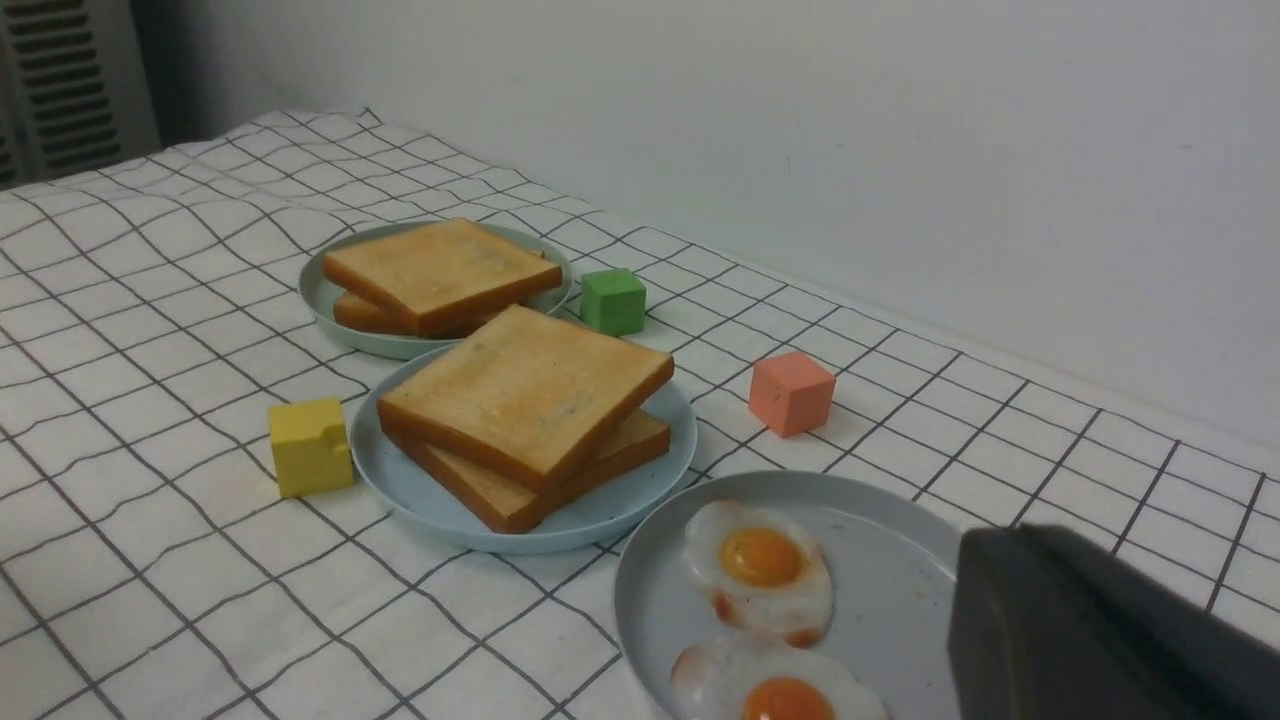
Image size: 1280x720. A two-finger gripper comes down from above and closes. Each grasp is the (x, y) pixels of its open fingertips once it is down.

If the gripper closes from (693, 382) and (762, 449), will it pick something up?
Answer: No

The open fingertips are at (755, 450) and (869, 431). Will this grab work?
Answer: No

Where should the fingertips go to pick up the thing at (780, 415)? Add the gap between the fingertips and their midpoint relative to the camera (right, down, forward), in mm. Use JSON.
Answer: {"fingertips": [[733, 413], [846, 401]], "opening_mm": 74, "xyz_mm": [80, 19, 549]}

